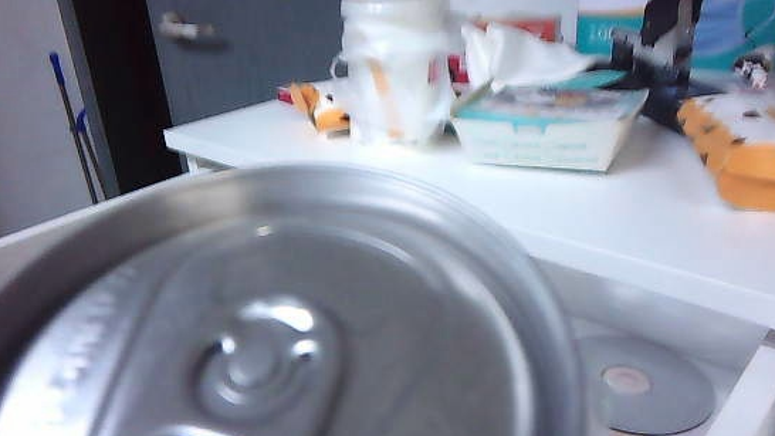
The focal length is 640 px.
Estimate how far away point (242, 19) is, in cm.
133.1
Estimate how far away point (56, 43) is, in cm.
195.5
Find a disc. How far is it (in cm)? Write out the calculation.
Position in the image: (645, 387)
Edge pixels: (598, 384), (710, 384)
Apparent size = 710 - 598 = 112 px
Physical size: about 8.1 cm
Depth = focal length * physical size / apparent size = 640 * 8.1 / 112 = 46.3 cm
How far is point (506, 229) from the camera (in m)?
0.396
